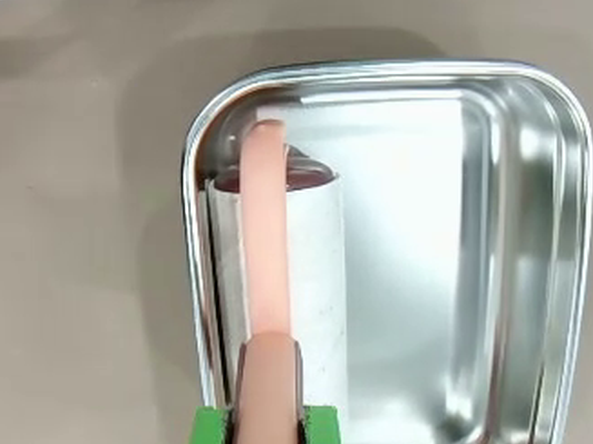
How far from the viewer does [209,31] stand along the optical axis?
0.229m

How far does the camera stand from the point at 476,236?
258mm

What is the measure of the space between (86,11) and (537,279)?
0.192 metres

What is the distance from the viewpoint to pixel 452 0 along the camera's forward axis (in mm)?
234

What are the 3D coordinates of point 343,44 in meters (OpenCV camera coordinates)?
(0.018, -0.065, 0.235)

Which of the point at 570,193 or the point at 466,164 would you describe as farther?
the point at 466,164

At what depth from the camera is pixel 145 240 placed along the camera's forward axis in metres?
0.247

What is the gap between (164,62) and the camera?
0.757 ft

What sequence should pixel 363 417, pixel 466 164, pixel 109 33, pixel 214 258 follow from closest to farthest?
pixel 214 258 < pixel 109 33 < pixel 466 164 < pixel 363 417

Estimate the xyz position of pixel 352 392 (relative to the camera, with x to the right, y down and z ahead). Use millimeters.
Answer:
(24, 72, 272)

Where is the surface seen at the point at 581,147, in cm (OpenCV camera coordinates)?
(9.0, -2.4, 19.5)

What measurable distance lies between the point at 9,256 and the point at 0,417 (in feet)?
0.253

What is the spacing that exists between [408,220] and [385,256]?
0.017m

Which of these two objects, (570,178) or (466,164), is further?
(466,164)

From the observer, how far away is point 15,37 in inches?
8.75

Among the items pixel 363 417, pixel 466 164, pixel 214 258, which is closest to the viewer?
pixel 214 258

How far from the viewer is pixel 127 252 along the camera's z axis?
248 mm

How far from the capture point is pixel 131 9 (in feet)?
0.737

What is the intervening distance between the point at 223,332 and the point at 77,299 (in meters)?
0.082

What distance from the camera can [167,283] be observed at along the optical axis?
0.253 metres

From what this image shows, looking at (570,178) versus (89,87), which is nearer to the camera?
(570,178)
